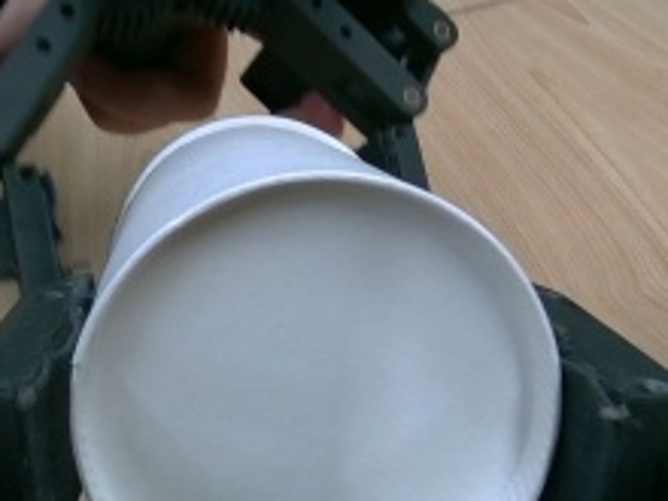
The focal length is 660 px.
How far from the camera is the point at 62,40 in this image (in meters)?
0.141

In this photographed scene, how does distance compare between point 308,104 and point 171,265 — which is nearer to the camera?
point 171,265

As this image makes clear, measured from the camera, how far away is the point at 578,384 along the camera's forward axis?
0.079 meters

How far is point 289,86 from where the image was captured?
7.18 inches

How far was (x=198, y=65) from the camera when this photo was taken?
0.631 feet

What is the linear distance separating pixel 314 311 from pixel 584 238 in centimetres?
25.1

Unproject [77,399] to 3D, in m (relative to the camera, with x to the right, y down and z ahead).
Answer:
(-0.029, 0.017, 0.070)

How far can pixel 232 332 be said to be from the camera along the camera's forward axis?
73 millimetres

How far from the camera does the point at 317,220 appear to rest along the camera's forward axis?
0.072 meters

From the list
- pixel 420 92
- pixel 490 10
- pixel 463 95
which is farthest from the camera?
pixel 490 10

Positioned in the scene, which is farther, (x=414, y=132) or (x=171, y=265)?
(x=414, y=132)

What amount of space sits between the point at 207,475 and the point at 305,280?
0.025 metres

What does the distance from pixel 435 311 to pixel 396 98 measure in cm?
10.5

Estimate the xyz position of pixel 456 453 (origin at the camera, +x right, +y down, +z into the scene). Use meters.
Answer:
(0.014, 0.024, 0.080)

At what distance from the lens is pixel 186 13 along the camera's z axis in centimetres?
16.5

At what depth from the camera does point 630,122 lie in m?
0.359

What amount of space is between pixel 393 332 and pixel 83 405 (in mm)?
36

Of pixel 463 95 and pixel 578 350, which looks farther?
pixel 463 95

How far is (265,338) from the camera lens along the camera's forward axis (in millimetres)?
74

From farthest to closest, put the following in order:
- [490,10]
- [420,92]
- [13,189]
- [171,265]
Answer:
[490,10], [420,92], [13,189], [171,265]

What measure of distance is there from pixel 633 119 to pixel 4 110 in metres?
0.317

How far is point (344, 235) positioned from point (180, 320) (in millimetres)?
20

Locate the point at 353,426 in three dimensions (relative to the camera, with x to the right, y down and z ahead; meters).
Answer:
(0.002, 0.020, 0.077)
